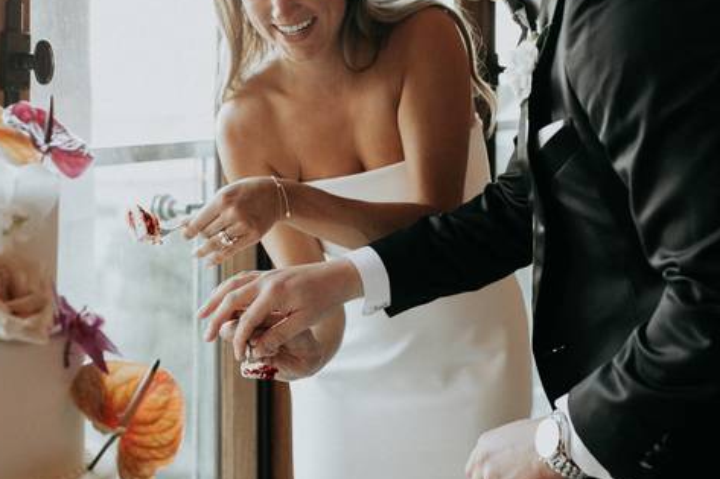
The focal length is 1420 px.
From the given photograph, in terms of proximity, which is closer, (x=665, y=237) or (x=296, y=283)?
(x=665, y=237)

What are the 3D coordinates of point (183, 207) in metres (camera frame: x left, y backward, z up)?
(0.34, -2.71, 0.06)

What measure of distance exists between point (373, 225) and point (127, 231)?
0.50 m

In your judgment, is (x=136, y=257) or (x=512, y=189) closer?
(x=512, y=189)

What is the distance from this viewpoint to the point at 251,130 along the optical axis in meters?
2.47

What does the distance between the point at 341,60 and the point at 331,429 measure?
25.8 inches

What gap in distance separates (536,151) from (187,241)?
49.8 inches

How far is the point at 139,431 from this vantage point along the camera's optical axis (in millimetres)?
1410

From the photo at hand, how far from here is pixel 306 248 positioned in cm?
247

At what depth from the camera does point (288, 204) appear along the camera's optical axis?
227cm

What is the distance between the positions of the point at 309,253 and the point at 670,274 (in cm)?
109

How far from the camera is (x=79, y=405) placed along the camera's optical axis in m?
1.36

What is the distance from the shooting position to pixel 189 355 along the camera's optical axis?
109 inches

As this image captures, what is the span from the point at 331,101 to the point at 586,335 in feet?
3.11

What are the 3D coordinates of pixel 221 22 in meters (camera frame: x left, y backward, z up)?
(0.24, -2.48, 0.38)

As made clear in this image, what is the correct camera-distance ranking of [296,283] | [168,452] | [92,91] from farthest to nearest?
[92,91], [296,283], [168,452]

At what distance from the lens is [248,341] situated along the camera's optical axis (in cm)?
188

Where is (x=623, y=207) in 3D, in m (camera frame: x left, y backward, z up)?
(-0.30, -1.59, 0.04)

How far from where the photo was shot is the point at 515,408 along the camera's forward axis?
259cm

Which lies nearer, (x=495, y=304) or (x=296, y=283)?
(x=296, y=283)

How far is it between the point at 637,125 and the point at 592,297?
29cm

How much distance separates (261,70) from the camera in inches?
99.2

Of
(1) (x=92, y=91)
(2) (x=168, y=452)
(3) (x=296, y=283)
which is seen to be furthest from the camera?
(1) (x=92, y=91)
